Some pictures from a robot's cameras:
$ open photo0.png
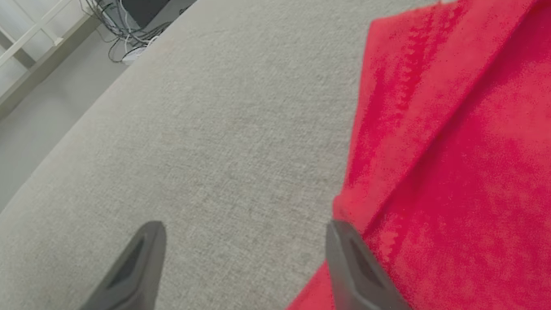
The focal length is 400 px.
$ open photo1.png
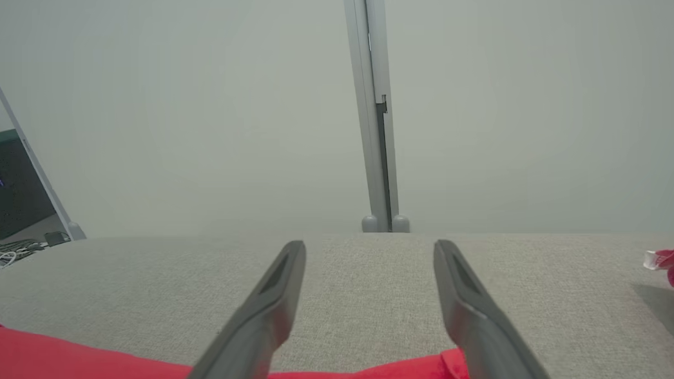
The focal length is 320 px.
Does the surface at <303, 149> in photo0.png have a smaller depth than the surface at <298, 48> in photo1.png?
Yes.
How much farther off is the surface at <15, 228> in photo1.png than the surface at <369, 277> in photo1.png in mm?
1260
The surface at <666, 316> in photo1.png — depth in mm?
205
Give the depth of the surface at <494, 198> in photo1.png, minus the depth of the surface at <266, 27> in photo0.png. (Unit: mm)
331
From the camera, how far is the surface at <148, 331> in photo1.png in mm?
275
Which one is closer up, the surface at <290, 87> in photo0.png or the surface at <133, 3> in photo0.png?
surface at <290, 87> in photo0.png
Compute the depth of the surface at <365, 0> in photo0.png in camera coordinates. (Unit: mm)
248
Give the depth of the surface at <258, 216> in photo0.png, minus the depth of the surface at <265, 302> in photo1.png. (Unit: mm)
89
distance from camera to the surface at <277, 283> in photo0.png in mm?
142
